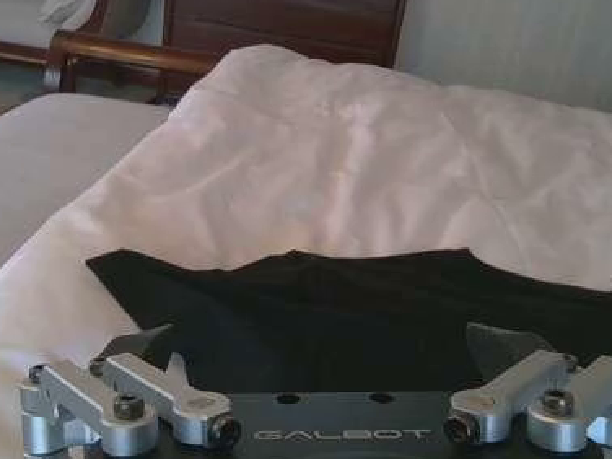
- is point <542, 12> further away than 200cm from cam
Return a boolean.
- true
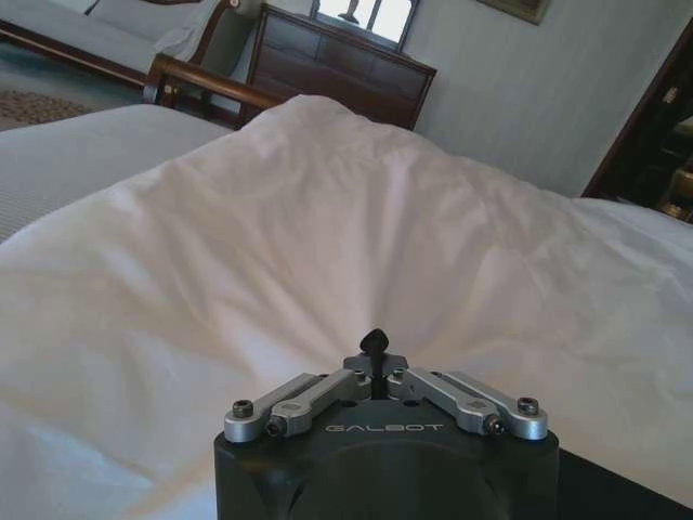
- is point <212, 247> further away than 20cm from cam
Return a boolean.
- true
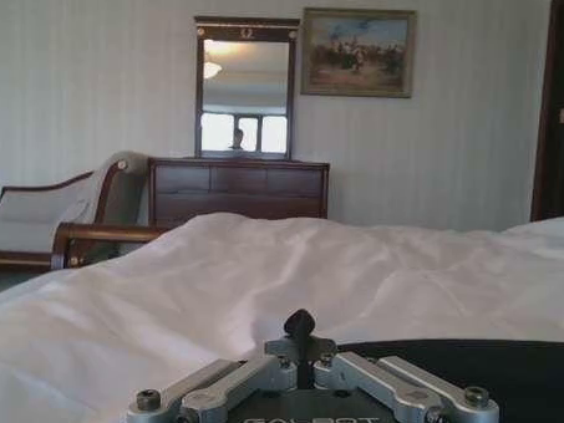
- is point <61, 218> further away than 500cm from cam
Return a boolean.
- false
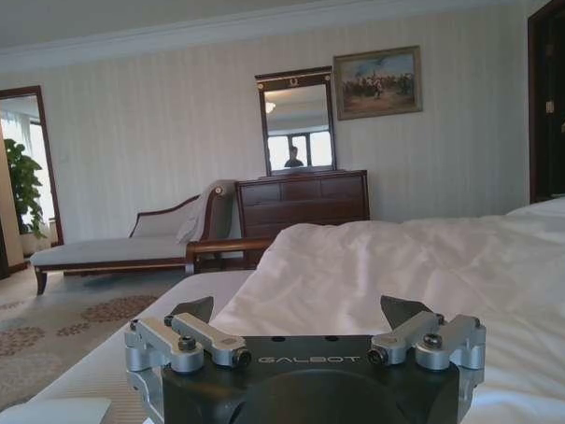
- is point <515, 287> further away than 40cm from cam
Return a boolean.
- true
